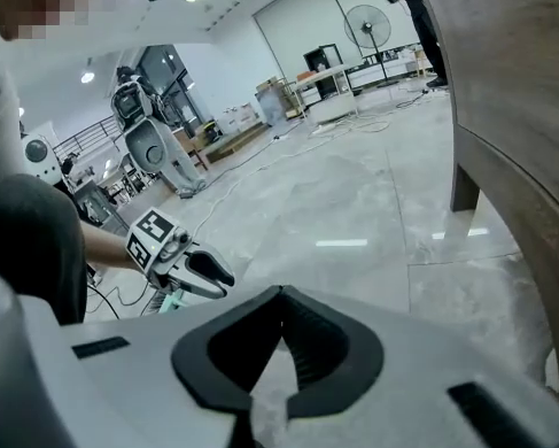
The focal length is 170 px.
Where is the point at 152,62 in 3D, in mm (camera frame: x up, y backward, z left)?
(5605, -3879, 4679)

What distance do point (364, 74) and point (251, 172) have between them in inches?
133.20

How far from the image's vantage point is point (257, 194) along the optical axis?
2.916 ft

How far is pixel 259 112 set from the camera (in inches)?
155.15

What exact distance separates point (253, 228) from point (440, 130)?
953 millimetres

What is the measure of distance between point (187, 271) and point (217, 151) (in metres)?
3.066

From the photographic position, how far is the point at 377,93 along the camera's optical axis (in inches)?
71.58

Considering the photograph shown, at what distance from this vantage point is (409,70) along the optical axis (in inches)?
80.16

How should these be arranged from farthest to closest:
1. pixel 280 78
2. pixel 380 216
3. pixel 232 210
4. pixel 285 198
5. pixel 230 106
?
pixel 230 106
pixel 280 78
pixel 232 210
pixel 285 198
pixel 380 216

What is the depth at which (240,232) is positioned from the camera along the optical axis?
2.237 feet

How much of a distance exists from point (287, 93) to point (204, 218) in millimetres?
3538

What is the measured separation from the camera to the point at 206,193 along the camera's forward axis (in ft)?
4.666

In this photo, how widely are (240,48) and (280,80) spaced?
1334mm

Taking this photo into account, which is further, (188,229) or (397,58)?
(397,58)

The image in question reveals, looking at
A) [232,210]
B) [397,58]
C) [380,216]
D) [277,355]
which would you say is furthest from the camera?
[397,58]

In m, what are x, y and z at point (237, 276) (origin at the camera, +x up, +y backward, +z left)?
(-0.155, -0.506, 0.125)

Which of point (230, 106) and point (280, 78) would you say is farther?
point (230, 106)

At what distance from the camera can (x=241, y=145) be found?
285.5 cm

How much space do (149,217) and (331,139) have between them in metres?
1.119

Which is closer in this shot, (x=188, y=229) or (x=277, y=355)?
(x=277, y=355)

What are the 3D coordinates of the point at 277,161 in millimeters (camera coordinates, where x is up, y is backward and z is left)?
(445, -1192, 17)

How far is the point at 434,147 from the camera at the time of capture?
502 millimetres

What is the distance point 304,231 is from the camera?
0.521 metres
